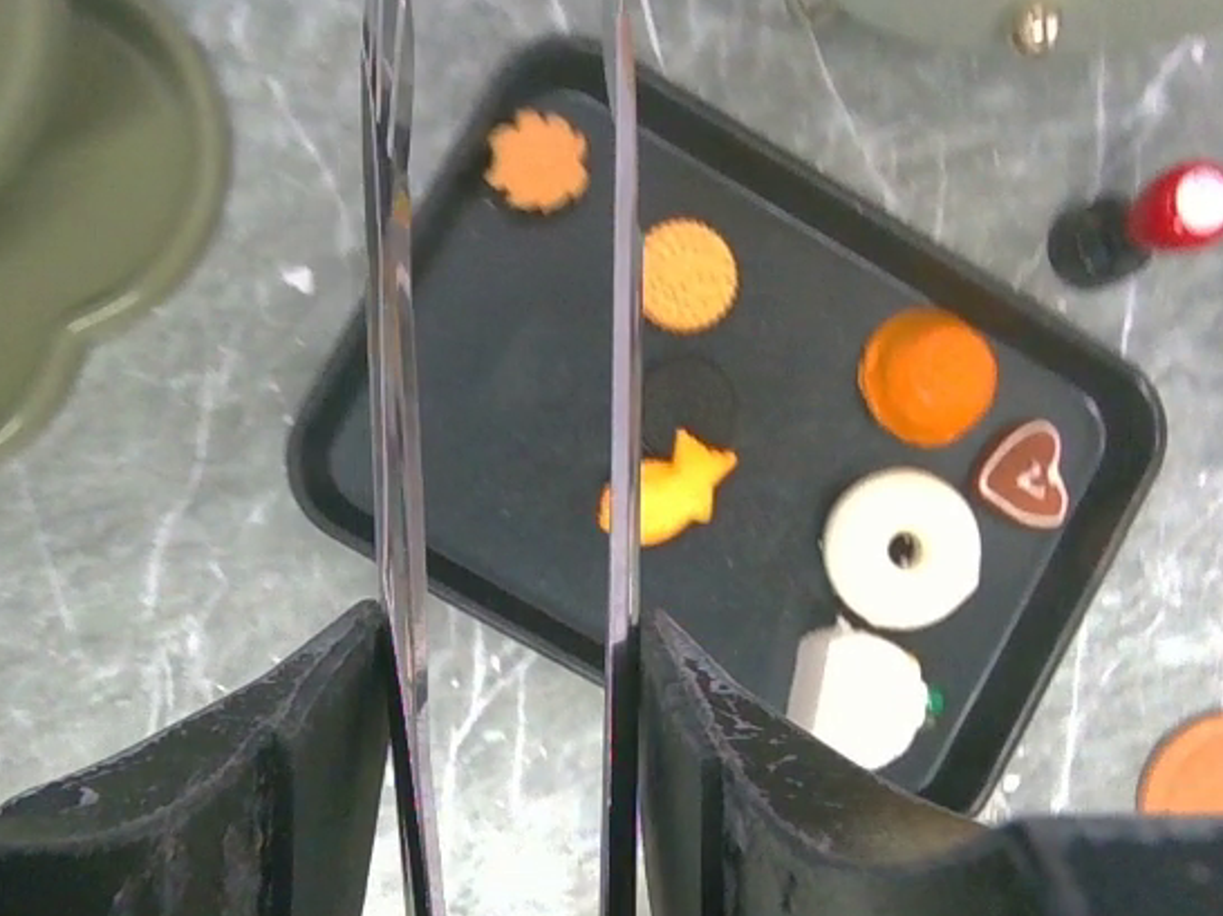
Input: I need the black tray at <836, 263> at the orange cookie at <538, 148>. Do I move it left or right in the picture?
(1) left (2) right
Output: 1
Input: Please say whether the orange cookie is narrow enough for gripper fingers that open to 0.09m.
(1) Yes (2) No
Output: 1
